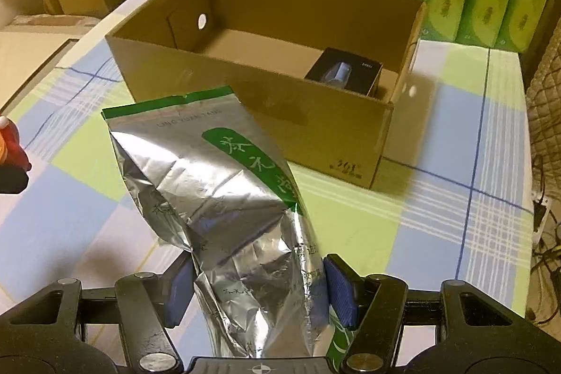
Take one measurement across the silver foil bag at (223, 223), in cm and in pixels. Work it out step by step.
True span ≈ 4.9 cm
Endpoints: (179, 247), (295, 185)
Span in the image = √((295 - 179)² + (247 - 185)²) = 132 px
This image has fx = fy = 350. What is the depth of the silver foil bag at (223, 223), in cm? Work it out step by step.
Depth = focal length · true span / span in the image = 350 · 4.9 / 132 = 13.0 cm
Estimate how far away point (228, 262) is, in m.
0.124
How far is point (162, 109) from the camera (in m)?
0.140
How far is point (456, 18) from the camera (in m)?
0.470
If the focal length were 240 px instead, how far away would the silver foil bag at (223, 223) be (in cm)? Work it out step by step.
Depth = focal length · true span / span in the image = 240 · 4.9 / 132 = 8.9 cm
